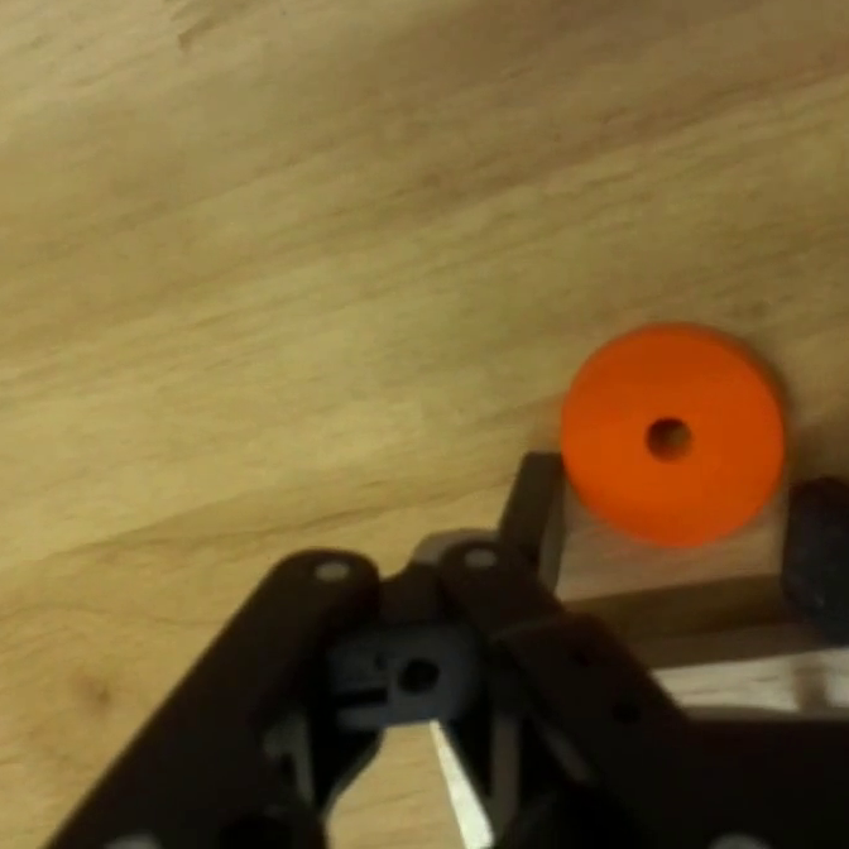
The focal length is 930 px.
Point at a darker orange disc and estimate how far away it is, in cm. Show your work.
Position in the image: (671, 411)
Endpoints: (561, 435), (783, 435)
Span in the image = 783 - 561 = 222 px
Physical span ≈ 3.6 cm
Depth = focal length * physical span / span in the image = 930 * 3.6 / 222 = 15.1 cm
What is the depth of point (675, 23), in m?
0.143
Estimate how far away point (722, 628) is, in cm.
16.6
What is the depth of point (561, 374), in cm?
16.0
